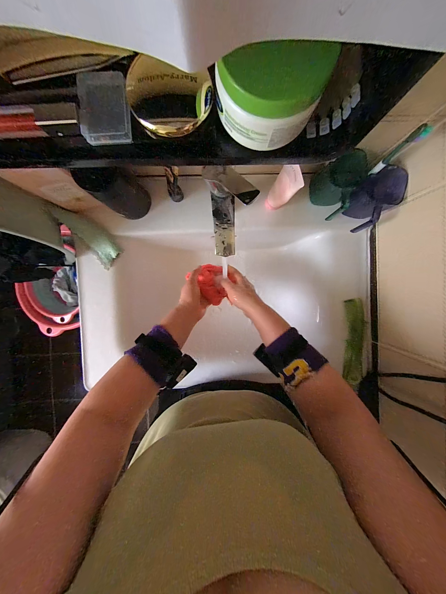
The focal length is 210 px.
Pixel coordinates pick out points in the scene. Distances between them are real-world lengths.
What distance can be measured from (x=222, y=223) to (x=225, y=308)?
327mm

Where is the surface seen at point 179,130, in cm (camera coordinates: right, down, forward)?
(-4.5, -16.9, 20.7)

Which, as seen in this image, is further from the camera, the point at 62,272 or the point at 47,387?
the point at 47,387

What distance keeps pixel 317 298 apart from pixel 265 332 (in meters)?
0.240

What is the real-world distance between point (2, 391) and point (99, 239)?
1.583m

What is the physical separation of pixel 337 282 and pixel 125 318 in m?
0.550

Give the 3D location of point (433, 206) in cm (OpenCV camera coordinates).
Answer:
(35.9, -15.5, 34.6)

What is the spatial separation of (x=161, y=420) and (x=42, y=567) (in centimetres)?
22.5

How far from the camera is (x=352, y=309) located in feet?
1.660

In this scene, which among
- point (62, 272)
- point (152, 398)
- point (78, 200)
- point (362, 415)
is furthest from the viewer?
point (62, 272)

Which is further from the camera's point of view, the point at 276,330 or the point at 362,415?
the point at 276,330

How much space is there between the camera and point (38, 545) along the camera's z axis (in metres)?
0.176

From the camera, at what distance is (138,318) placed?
0.564m

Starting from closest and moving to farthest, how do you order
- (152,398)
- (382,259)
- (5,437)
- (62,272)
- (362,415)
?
1. (362,415)
2. (152,398)
3. (382,259)
4. (62,272)
5. (5,437)

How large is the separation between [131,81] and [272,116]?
13.0 centimetres

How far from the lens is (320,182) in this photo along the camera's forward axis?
17.55 inches

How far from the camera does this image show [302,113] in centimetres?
16.6

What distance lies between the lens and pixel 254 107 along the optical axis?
0.535ft

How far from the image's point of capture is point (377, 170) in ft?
1.268

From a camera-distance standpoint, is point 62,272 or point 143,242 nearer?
point 143,242

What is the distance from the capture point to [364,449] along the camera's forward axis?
0.270m

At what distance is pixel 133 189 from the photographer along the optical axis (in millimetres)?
420

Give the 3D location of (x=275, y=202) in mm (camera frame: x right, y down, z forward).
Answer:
(112, -202, 439)
